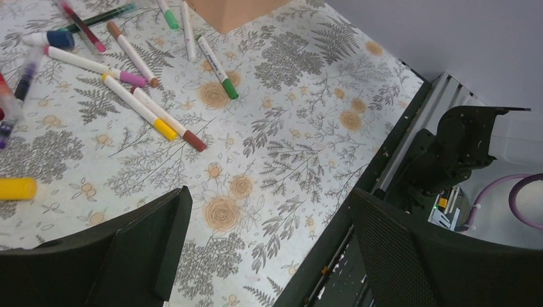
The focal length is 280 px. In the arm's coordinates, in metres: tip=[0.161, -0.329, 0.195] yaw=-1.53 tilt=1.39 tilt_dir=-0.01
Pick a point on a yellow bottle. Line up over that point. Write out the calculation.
Yellow bottle: at (17, 188)
Where the gripper would land: (220, 250)
Gap right in the picture ≈ -0.197 m
Gap up in the picture ≈ 0.041 m
Picture right, in the arm's axes = (cos(yaw), sin(yaw)) = (cos(-1.53), sin(-1.53)) = (0.041, -0.999)
Picture up, in the arm's axes = (-sin(yaw), cos(yaw)) = (0.999, 0.041)
Move = gap right · picture right + gap up · picture up = -0.197 · (0.041, -0.999) + 0.041 · (0.999, 0.041) = (0.033, 0.198) m
Goal = tip + move = (0.161, -0.329) + (0.033, 0.198) = (0.194, -0.131) m
Distance to move = √(0.033² + 0.198²) = 0.201 m
Lined up before the move (within 0.02 m)? 0.201 ≥ 0.02, so no
